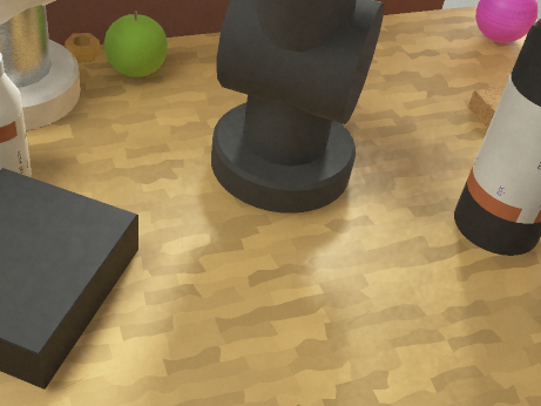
is the spot at (354, 14) nearer to camera compared to the ball near (506, 12)
Yes.
How much distance separates the camera from the box near (15, 276)? A rough figure will do. Tell me briefly.
Close to 51cm.
How far is the ball near (506, 12) from the box near (15, 276)? A rough figure will do. Tell me briefly.
Somewhere around 64cm.
Depth-wise, which is further back, the spot at (75, 7) or the spot at (144, 236)? Tell me briefly.
Farther: the spot at (75, 7)
How far does the spot at (211, 235) lie from the point of view of this shot? A rough figure will do. Tell me briefly.
Looks like 62cm.
For this image, determine the depth of the spot at (140, 67). A rough figure will do. Answer in a sentence.
The spot at (140, 67) sits about 74cm away.
